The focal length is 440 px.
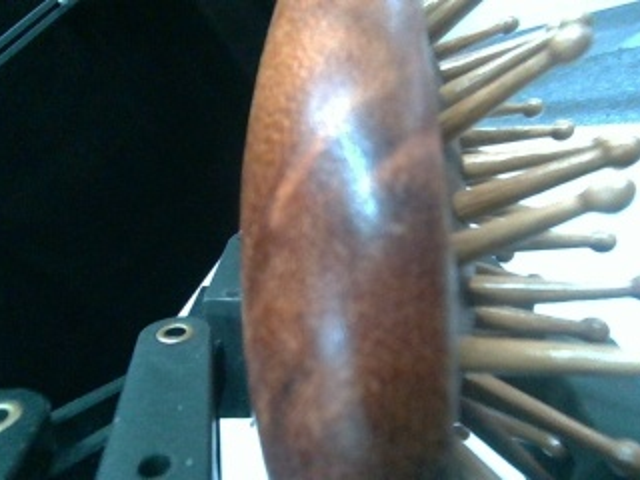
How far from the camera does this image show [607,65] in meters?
1.27

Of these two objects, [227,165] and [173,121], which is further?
[227,165]

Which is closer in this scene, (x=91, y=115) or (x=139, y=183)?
(x=91, y=115)

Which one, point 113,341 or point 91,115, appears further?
point 113,341

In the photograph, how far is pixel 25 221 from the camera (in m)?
1.04

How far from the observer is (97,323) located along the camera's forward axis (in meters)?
1.21

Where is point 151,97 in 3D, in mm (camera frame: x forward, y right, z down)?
(1174, -464, -393)

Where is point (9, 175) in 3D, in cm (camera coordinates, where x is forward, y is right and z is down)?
(99.3, -73.3, -15.4)

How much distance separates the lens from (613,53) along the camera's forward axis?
1285 mm

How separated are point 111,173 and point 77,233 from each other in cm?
18.2

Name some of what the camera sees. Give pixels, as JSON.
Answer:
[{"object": "hairbrush", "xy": [345, 249]}]

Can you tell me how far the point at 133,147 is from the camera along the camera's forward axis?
1.17 meters

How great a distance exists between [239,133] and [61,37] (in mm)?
537

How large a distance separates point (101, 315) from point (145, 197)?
0.36 m

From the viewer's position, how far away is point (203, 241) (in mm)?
1367

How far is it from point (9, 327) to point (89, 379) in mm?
264

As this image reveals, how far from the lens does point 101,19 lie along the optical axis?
1041mm

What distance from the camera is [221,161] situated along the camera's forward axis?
1.35 metres
